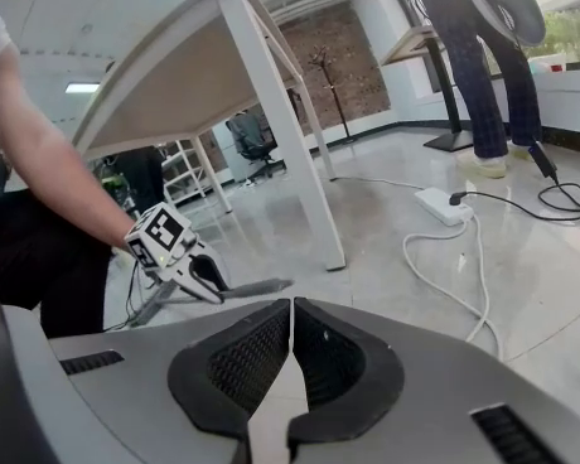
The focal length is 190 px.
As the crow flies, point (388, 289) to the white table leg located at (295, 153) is fourteen inches.
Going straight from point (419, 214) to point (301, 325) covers twenty-five inches.
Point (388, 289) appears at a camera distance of sixteen inches.
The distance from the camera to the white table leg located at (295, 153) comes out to fifteen inches.
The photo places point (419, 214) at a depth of twenty-two inches.
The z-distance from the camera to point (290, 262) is twenty-five inches.
